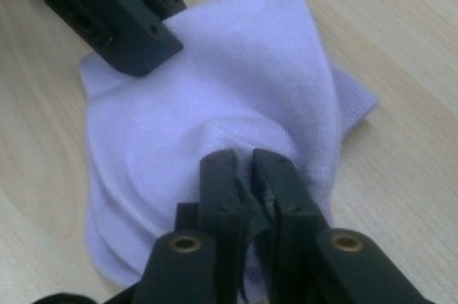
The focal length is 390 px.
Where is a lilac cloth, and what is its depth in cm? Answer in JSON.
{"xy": [250, 92], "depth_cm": 10.0}
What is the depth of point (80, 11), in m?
0.116
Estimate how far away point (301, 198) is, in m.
0.076
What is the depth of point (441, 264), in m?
0.111
